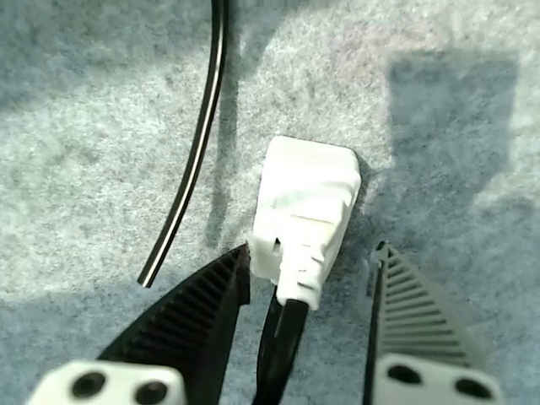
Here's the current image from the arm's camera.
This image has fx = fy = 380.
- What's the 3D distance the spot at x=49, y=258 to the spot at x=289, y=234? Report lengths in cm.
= 10.4
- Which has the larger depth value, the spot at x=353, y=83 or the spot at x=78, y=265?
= spot at x=78, y=265
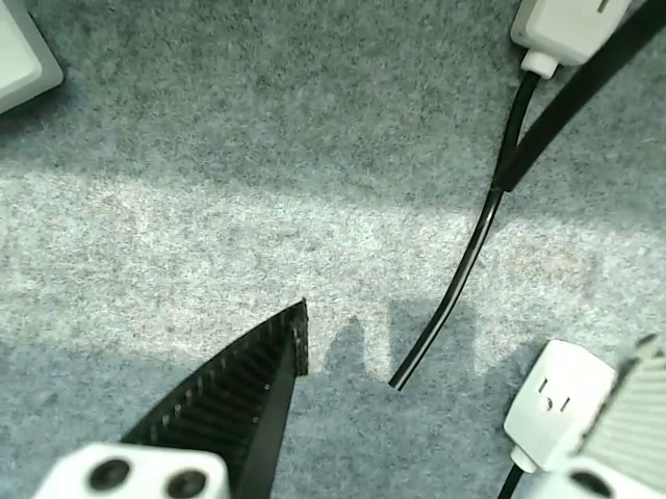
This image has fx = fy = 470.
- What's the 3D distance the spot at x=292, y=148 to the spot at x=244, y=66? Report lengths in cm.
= 3.4
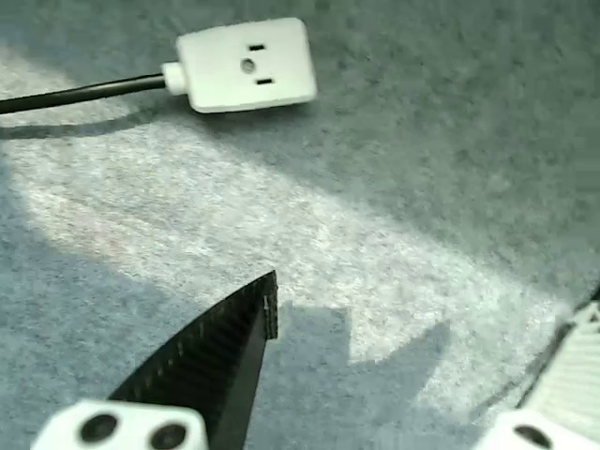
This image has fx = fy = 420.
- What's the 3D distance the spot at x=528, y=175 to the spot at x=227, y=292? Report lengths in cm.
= 14.9
